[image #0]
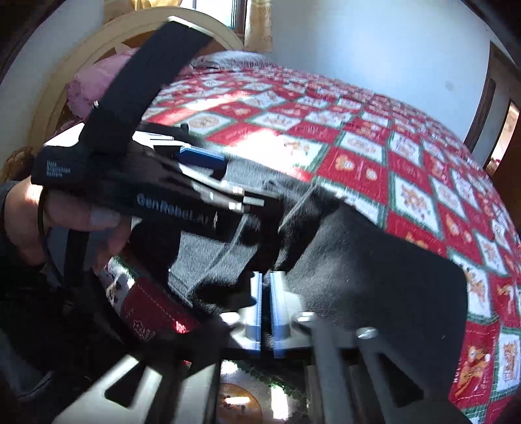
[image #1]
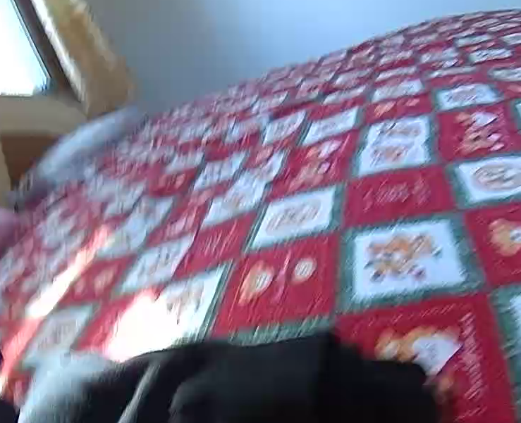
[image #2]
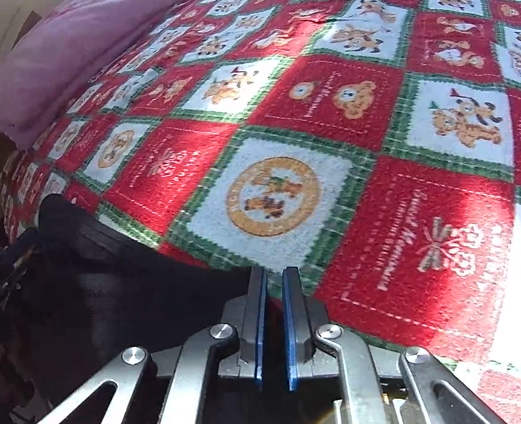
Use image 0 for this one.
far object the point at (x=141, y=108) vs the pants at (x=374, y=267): the pants at (x=374, y=267)
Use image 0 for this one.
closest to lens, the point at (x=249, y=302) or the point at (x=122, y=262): the point at (x=249, y=302)
